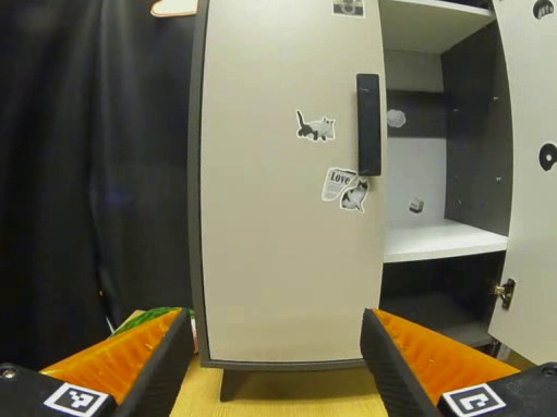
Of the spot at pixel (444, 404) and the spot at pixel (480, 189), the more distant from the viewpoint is the spot at pixel (480, 189).
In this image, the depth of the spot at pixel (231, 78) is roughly 415mm.
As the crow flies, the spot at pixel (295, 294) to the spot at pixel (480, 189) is 420mm.
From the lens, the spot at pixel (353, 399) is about 565mm away.
